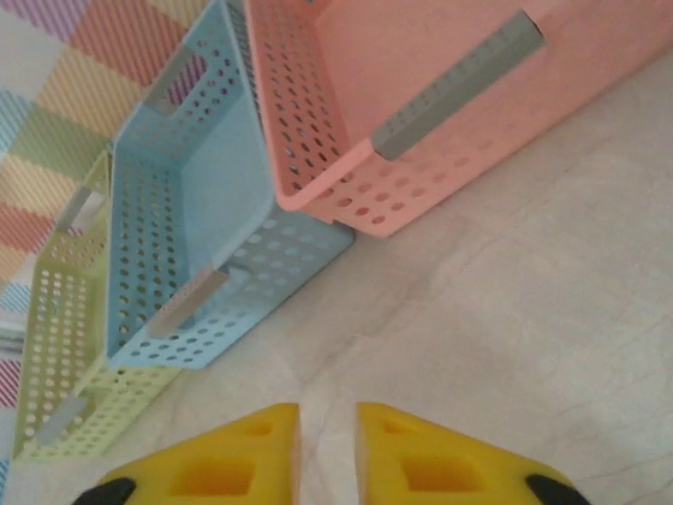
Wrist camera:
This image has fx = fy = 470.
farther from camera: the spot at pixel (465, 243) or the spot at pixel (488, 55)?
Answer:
spot at pixel (465, 243)
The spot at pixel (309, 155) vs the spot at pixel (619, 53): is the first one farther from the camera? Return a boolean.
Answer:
True
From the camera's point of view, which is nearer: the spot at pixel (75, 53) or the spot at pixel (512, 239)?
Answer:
spot at pixel (512, 239)
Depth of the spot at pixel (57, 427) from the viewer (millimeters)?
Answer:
399
